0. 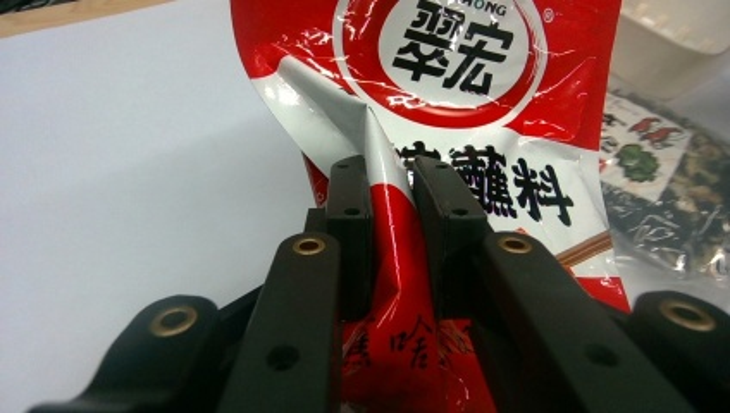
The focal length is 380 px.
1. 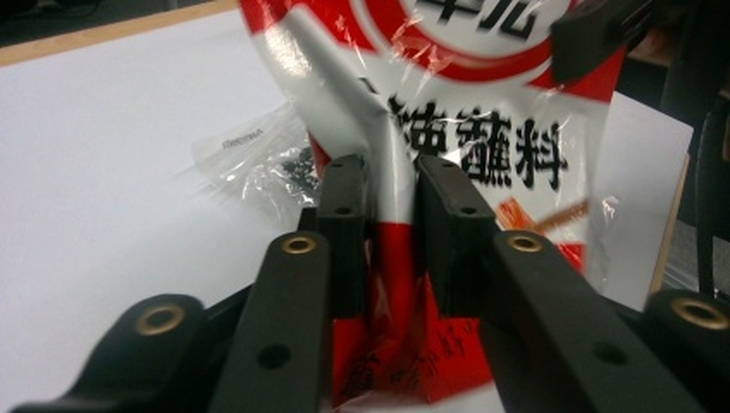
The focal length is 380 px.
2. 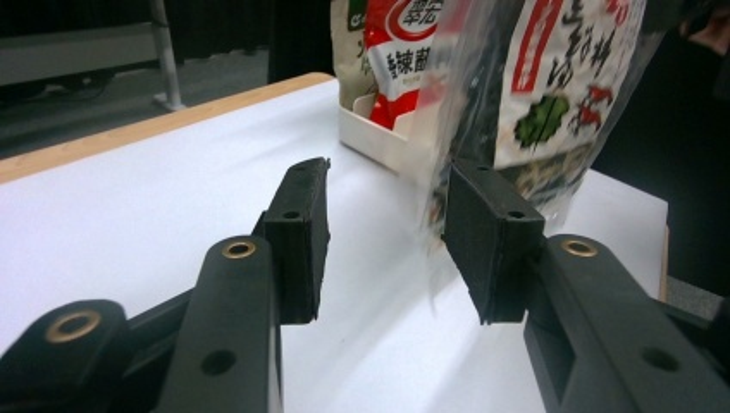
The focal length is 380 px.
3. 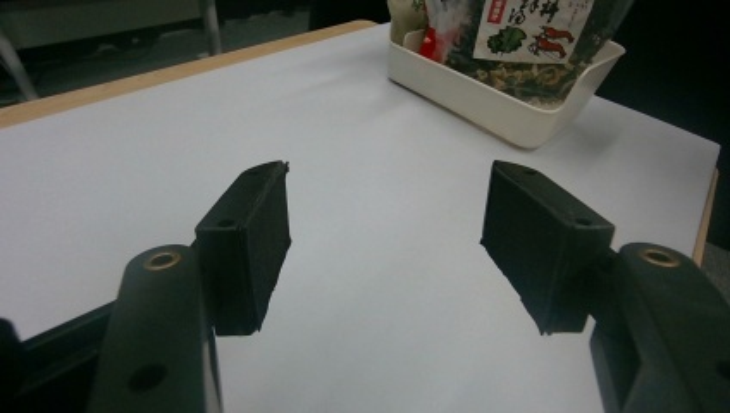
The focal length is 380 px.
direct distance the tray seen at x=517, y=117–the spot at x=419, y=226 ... 17.2 cm
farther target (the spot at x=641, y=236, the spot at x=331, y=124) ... the spot at x=331, y=124
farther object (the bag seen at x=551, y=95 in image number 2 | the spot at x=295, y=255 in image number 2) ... the bag seen at x=551, y=95 in image number 2
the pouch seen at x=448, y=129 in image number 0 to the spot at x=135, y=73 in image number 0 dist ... 26.3 cm
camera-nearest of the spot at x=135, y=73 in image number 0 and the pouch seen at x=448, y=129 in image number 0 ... the pouch seen at x=448, y=129 in image number 0
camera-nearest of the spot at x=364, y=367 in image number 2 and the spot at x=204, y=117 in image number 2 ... the spot at x=364, y=367 in image number 2
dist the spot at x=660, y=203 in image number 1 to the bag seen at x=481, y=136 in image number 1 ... 29.3 cm
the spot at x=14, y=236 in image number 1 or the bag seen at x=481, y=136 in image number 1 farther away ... the spot at x=14, y=236 in image number 1
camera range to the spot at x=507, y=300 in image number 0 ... 6.6 cm
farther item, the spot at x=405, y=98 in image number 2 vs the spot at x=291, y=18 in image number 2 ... the spot at x=291, y=18 in image number 2
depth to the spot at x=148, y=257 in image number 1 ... 21.8 cm
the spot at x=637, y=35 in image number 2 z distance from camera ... 19.9 cm
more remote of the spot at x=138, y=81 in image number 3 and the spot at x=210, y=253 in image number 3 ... the spot at x=138, y=81 in image number 3
